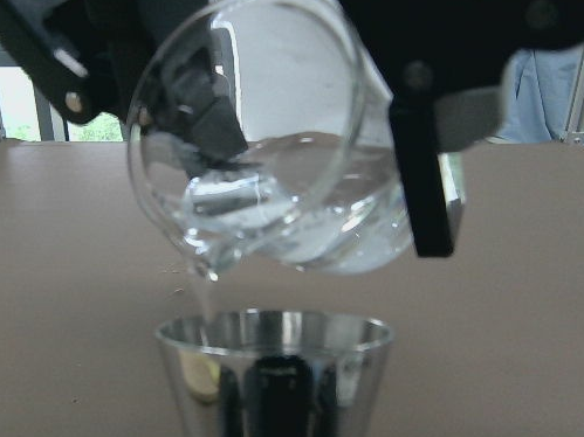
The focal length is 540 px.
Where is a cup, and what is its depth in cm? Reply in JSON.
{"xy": [274, 387], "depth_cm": 9.1}
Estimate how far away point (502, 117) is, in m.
0.09
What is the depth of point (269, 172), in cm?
11.2
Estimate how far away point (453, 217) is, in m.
0.11
